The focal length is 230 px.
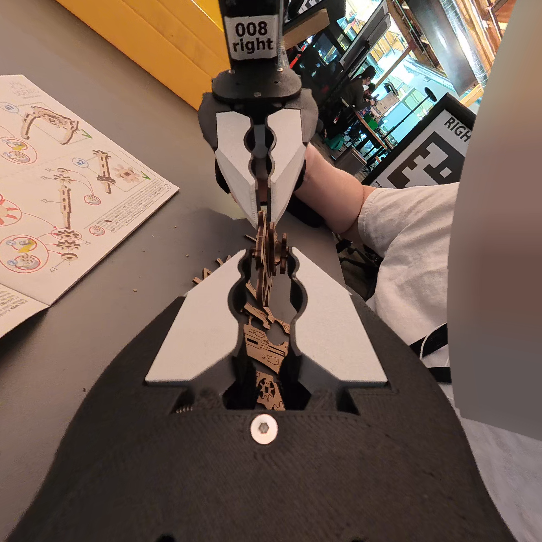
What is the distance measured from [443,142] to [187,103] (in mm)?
639

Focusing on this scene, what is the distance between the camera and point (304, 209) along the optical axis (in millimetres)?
380

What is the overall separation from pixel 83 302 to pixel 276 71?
0.742 ft

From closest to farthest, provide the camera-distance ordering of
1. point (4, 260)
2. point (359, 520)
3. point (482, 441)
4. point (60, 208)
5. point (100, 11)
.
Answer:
point (359, 520) < point (4, 260) < point (60, 208) < point (482, 441) < point (100, 11)

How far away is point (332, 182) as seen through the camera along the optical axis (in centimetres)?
36.3

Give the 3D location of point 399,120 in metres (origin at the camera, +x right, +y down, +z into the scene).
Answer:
(2.666, -3.142, 4.735)

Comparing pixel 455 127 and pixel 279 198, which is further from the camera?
pixel 455 127

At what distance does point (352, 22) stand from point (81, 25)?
6382 millimetres

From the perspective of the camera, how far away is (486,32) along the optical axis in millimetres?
4300

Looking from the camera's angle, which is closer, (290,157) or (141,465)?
(141,465)

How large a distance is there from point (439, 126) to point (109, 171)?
766mm

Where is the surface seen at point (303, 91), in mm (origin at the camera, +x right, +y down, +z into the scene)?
(27, -146, 185)

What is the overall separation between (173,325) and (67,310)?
0.091m

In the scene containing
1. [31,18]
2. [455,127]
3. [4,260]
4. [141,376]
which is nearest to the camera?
[141,376]

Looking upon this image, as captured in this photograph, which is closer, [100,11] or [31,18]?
[31,18]

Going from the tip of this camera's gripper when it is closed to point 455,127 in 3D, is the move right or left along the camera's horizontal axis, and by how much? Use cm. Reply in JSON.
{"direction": "right", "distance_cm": 46.9}

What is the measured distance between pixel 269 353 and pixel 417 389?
147mm

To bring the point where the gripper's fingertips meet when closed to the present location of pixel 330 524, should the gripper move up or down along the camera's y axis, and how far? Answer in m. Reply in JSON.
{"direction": "down", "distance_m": 0.057}

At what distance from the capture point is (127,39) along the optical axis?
0.291 metres

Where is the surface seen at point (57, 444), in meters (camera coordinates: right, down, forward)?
(-0.095, 0.077, 0.101)

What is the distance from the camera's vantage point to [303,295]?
0.095 meters

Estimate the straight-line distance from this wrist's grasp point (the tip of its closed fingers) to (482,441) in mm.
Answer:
226

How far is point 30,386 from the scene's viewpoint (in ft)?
0.343

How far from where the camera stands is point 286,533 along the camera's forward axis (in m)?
0.038

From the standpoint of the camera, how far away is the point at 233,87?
18.1 centimetres

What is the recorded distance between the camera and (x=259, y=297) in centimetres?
11.8

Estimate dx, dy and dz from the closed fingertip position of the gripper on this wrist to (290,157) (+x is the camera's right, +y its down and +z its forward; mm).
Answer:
(14, -61, -3)
